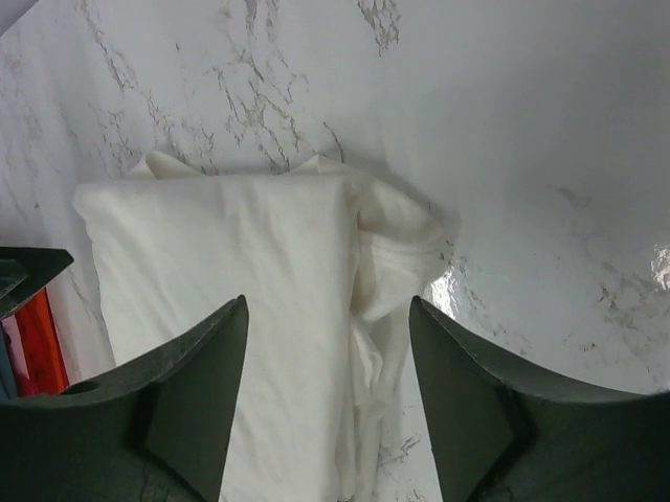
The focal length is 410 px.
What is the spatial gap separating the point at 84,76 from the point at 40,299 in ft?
0.936

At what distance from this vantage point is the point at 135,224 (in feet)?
0.895

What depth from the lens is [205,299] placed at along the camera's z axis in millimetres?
258

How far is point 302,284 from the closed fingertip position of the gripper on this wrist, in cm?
6.6

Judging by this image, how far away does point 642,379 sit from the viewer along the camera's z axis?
16.3cm

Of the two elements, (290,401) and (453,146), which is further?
(290,401)

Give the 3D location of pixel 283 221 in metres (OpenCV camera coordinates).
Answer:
(-0.026, -0.016, 0.217)

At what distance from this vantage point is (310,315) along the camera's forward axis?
21.2 cm

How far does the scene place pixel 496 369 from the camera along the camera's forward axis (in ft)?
0.275

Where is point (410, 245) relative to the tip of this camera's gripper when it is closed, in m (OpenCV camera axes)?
(0.041, -0.024, 0.056)

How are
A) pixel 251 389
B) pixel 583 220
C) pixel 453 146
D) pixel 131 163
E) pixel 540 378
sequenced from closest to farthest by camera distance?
1. pixel 540 378
2. pixel 583 220
3. pixel 453 146
4. pixel 251 389
5. pixel 131 163

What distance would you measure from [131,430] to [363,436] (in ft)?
0.675

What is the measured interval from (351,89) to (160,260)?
0.164 metres

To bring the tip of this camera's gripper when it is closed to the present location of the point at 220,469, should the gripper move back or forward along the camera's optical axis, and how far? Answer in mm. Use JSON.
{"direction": "back", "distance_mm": 35}

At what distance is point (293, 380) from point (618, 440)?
7.65 inches

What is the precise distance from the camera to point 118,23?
0.989ft

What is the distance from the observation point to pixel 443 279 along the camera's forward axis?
0.664ft

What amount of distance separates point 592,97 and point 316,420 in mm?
194

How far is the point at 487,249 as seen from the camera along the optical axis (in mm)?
187

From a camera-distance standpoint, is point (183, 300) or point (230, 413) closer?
point (230, 413)

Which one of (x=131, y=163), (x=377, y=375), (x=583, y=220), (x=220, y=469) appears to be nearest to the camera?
(x=220, y=469)

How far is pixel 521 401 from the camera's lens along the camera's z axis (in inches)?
2.50

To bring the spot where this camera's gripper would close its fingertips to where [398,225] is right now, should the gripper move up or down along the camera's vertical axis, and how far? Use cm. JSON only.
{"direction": "up", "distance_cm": 3.4}

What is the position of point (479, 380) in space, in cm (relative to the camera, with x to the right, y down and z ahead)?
(2.9, 2.5, 8.1)

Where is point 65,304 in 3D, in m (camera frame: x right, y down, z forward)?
(-0.311, 0.061, 0.470)

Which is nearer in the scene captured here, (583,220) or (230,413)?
(230,413)

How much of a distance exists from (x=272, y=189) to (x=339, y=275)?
0.205ft
